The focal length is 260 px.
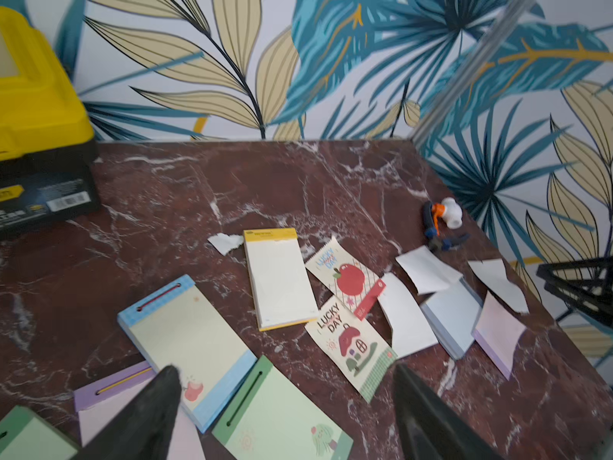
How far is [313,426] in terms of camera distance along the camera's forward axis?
30.8 cm

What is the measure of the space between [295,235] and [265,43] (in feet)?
1.059

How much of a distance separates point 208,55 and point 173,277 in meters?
0.346

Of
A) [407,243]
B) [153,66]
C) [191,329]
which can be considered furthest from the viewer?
[407,243]

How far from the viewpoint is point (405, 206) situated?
2.095 ft

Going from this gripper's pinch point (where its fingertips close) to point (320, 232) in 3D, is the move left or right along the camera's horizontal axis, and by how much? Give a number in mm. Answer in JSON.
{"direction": "right", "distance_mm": 34}

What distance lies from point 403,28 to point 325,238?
450 mm

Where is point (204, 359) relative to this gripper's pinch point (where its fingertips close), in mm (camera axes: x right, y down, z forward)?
(-111, 91, 196)

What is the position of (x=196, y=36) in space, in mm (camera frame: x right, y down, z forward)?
(-175, -287, 391)

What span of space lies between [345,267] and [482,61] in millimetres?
657

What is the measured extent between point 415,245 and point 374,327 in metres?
0.223

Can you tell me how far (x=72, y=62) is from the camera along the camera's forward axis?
341mm

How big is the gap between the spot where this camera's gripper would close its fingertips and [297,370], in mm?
283

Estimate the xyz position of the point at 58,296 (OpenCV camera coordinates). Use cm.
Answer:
(-29.8, 7.5, 28.4)

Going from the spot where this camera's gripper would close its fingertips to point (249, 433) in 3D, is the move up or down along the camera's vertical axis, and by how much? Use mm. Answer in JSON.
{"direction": "down", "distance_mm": 160}

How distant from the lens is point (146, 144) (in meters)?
0.448

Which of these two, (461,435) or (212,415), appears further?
(212,415)

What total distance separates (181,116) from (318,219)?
0.324m

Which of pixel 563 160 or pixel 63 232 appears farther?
pixel 563 160

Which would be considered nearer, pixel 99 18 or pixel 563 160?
pixel 99 18

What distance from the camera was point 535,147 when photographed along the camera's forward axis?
0.651 metres

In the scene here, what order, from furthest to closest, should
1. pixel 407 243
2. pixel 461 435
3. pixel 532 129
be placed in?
pixel 532 129 > pixel 407 243 > pixel 461 435

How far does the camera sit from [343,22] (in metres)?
0.487

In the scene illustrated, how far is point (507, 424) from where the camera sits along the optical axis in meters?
0.428

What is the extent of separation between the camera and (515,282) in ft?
2.088

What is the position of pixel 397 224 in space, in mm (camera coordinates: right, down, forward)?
(198, -12, 591)

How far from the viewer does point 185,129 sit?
0.498 metres
